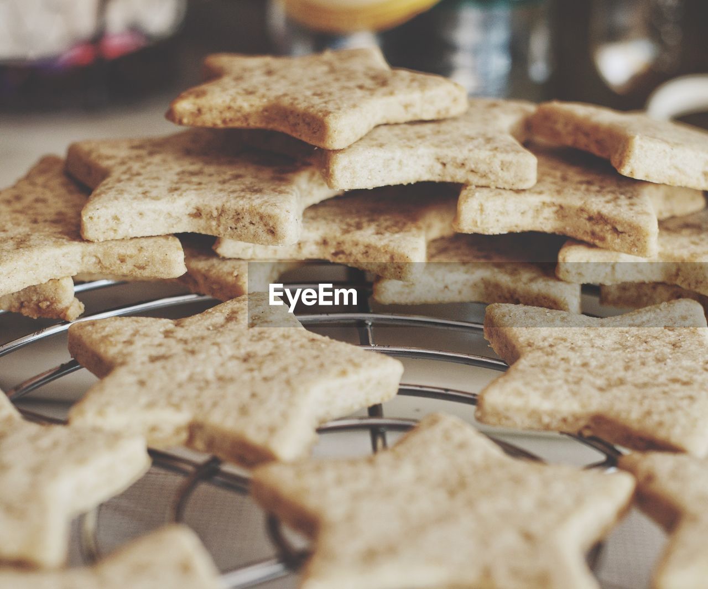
The overall length of the pale shortbread cookie seen at (224, 379) works out to 63mm.
